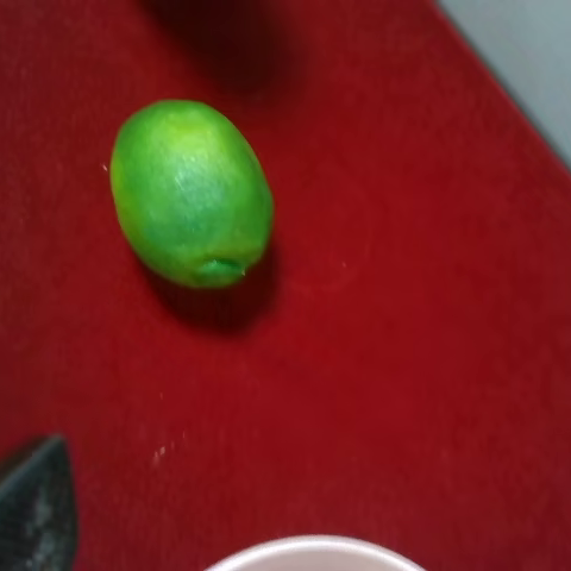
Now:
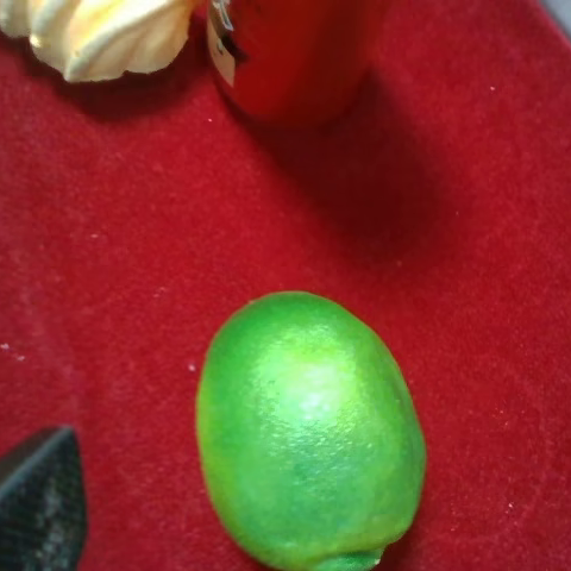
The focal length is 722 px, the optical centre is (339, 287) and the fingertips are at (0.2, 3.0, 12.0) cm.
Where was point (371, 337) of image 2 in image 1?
[231, 125]
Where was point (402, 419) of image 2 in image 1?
[253, 173]
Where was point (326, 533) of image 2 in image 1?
[204, 239]
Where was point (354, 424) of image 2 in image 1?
[218, 169]
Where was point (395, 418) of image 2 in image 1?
[248, 171]
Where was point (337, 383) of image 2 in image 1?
[205, 143]
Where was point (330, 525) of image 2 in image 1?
[206, 232]
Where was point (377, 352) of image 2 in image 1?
[235, 132]
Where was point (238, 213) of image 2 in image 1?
[132, 57]
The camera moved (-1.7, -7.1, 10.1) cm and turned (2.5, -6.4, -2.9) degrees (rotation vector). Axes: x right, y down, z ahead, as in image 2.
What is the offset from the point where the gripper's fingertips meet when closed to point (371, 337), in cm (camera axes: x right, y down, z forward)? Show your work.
Same point in image 1: (231, 125)
Lens distortion: small
Corrected for the turn = (231, 125) rotated by (-2.5, 6.4, 2.9) degrees = (320, 156)
Parallax in y = 156 - 337 = -181 px
Pixels from centre = 156 - 287 = -131 px
Depth = (focal length * move down - pixels from centre * move ahead) / parallax = (722 * (-7.1) - (-131) * 10.1) / (-181) = (-5126.2 - (-1323.1)) / (-181) = -3803.1 / (-181) = 21.0 cm
Right of the camera = (x - centre x) * depth / focal length = (371 - 339) * 21.0 / 722 = 0.9 cm
Down from the camera = (y - centre y) * depth / focal length = (337 - 287) * 21.0 / 722 = 1.5 cm
Offset = (right, down, depth) - fingertips = (0.9, 1.5, 21.0) - (0.2, 3.0, 12.0) = (0.7, -1.5, 9.0) cm
Would the fingertips close on that exact spot? no
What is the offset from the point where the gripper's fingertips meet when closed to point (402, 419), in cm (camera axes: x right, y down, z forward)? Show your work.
Same point in image 1: (253, 173)
Lens distortion: small
Corrected for the turn = (253, 173) rotated by (-2.5, 6.4, 2.9) degrees = (339, 204)
Parallax in y = 204 - 419 = -215 px
Pixels from centre = 204 - 287 = -83 px
Depth = (focal length * move down - pixels from centre * move ahead) / parallax = (722 * (-7.1) - (-83) * 10.1) / (-215) = (-5126.2 - (-838.3)) / (-215) = -4287.9 / (-215) = 19.9 cm
Right of the camera = (x - centre x) * depth / focal length = (402 - 339) * 19.9 / 722 = 1.7 cm
Down from the camera = (y - centre y) * depth / focal length = (419 - 287) * 19.9 / 722 = 3.6 cm
Offset = (right, down, depth) - fingertips = (1.7, 3.6, 19.9) - (0.2, 3.0, 12.0) = (1.5, 0.6, 7.9) cm
Would the fingertips close on that exact spot? no
